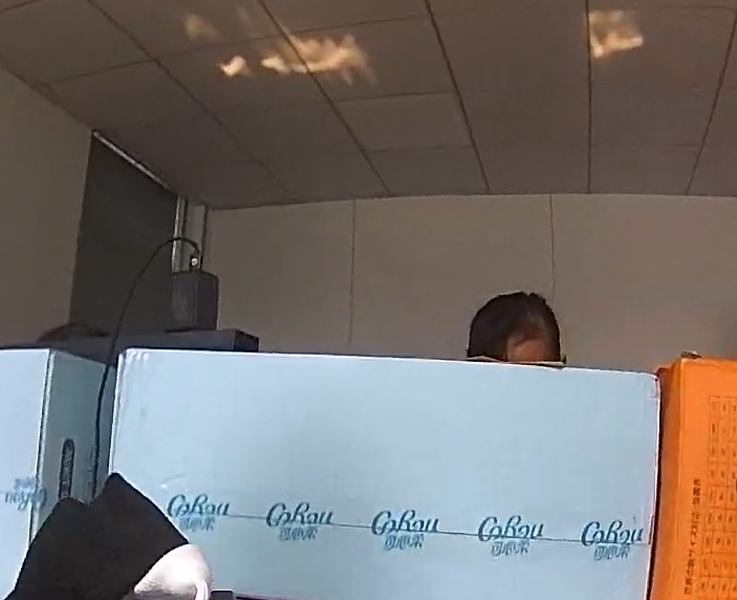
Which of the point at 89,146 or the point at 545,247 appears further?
the point at 545,247

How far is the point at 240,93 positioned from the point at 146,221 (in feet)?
3.90

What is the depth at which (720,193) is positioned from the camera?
414.2cm

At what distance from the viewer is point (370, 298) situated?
4482mm

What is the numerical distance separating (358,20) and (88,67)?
120.0 centimetres

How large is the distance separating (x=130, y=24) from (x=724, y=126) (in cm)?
267.0

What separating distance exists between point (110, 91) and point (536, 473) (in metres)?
3.30

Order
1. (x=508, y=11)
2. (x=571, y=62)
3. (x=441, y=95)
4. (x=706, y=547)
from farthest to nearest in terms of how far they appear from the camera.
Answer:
(x=441, y=95) > (x=571, y=62) > (x=508, y=11) > (x=706, y=547)

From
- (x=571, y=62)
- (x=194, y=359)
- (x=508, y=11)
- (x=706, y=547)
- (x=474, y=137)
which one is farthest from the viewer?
(x=474, y=137)

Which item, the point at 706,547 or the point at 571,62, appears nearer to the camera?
the point at 706,547

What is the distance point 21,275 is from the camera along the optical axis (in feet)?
10.52

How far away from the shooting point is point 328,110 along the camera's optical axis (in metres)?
3.62

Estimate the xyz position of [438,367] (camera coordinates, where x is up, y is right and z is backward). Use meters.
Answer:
(-0.053, 0.057, -0.634)

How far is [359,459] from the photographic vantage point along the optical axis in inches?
24.30

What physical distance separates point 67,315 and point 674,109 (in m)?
3.01

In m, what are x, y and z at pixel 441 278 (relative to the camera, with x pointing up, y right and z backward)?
(0.126, 0.416, -4.422)

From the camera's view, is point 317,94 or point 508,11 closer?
point 508,11

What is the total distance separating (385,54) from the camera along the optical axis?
3.12m

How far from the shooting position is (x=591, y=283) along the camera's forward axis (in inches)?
166.23

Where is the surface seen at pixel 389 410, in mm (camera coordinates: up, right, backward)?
(-87, 17, -626)

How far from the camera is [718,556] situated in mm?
556

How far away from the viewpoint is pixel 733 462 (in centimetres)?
57.5

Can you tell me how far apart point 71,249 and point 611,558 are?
11.338 feet
